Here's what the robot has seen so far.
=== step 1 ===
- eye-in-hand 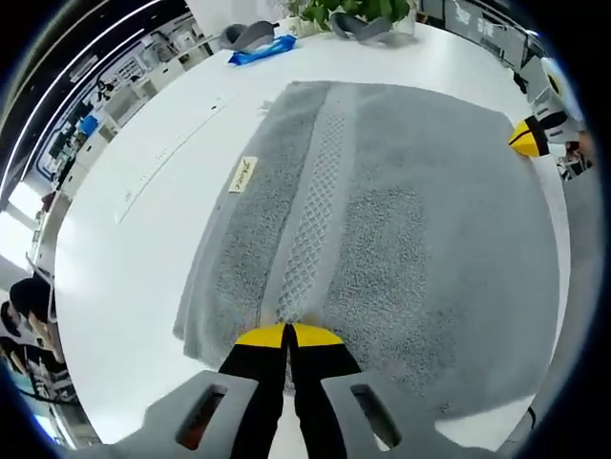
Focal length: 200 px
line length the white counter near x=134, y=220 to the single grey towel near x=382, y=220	28.7 centimeters.
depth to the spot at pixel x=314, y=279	12.6 centimeters.
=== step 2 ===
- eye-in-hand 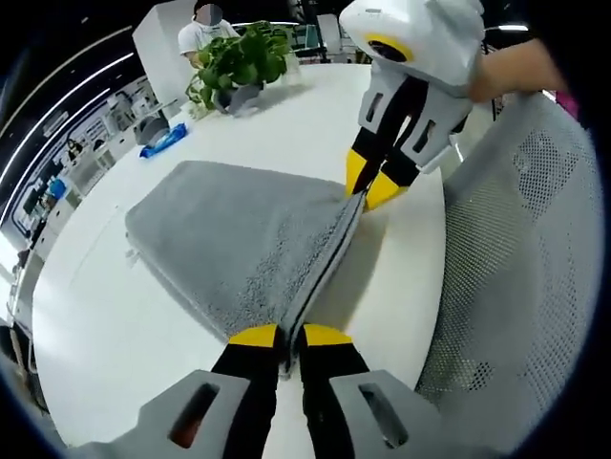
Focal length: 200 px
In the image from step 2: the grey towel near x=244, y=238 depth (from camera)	17.5 centimeters.
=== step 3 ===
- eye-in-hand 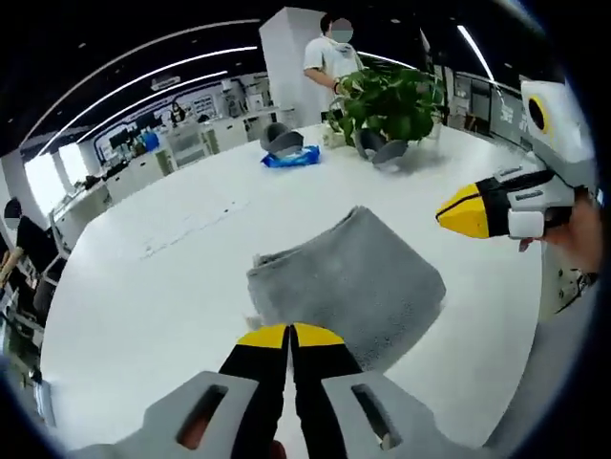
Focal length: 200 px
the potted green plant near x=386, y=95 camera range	42.0 centimeters.
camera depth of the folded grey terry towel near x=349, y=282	21.0 centimeters.
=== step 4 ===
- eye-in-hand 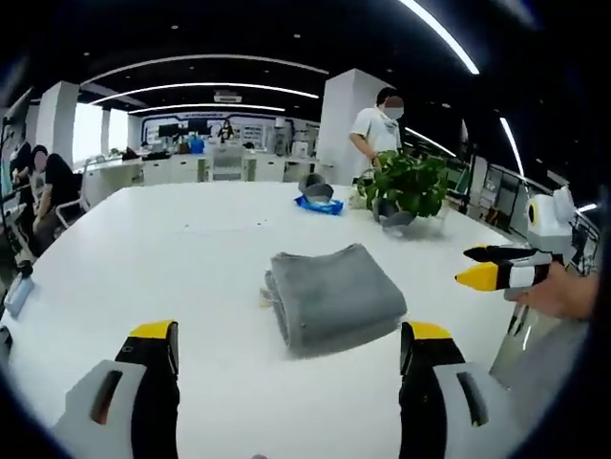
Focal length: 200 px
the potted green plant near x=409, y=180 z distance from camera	59.8 centimeters.
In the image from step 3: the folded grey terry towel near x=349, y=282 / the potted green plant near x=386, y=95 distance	51.0 centimeters.
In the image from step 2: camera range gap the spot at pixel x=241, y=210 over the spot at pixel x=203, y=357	6.3 centimeters.
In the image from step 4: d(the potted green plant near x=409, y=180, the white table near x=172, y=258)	71.3 centimeters.
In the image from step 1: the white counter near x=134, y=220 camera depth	20.6 centimeters.
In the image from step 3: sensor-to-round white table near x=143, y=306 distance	23.8 centimeters.
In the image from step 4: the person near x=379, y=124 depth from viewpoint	136.8 centimeters.
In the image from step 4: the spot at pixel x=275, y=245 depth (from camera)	45.2 centimeters.
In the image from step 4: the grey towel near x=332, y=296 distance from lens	26.5 centimeters.
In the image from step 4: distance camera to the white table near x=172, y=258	34.2 centimeters.
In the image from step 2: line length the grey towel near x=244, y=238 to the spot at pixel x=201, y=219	6.7 centimeters.
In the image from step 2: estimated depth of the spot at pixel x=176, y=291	17.7 centimeters.
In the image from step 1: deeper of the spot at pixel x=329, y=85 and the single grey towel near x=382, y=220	The spot at pixel x=329, y=85.
